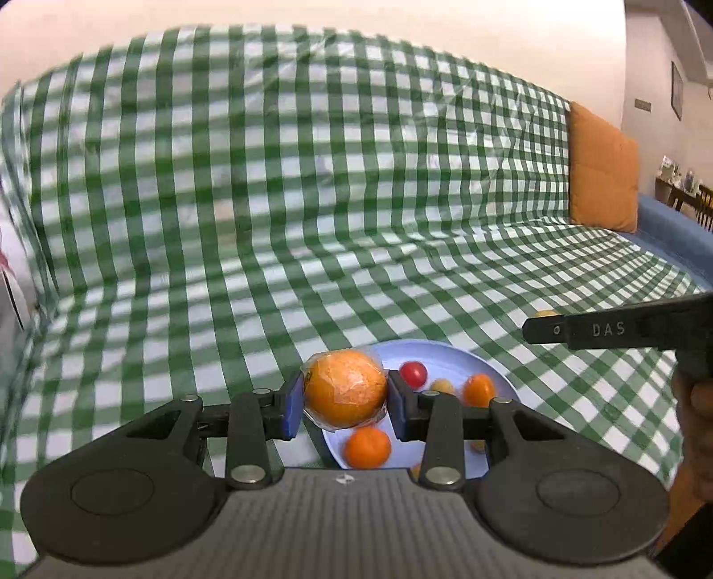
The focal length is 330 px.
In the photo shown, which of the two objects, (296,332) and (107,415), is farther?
(296,332)

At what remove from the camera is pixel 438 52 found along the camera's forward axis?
581 millimetres

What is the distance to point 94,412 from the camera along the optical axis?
0.835 feet

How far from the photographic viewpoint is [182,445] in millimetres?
65

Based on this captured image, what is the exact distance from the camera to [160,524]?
0.131 ft

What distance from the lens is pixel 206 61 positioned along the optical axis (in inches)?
15.85

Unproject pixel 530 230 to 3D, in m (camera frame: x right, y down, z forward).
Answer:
(0.460, -0.166, 0.733)

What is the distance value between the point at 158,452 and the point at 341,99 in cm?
61.4

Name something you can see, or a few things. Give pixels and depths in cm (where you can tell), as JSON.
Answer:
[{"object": "yellowish fruit", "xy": [546, 313]}, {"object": "plate", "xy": [446, 356], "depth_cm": 35.5}, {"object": "orange cushion", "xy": [602, 174], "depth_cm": 83.0}, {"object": "large orange", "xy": [344, 388], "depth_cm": 12.9}, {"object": "red tomato", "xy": [413, 373]}, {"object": "small orange fruit", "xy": [479, 390], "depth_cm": 29.6}]

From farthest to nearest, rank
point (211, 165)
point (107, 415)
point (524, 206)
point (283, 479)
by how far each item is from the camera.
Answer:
point (524, 206) → point (211, 165) → point (107, 415) → point (283, 479)

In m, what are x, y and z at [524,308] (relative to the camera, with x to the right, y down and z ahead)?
(0.277, 0.018, 0.467)

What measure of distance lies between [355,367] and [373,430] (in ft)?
0.481

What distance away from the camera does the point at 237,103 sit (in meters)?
0.448

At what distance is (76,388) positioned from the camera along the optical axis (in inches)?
10.73

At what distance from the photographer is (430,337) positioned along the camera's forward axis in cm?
40.7

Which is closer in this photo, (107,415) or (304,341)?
(107,415)

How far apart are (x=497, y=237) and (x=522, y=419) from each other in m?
0.684

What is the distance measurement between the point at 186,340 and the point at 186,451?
0.340 meters
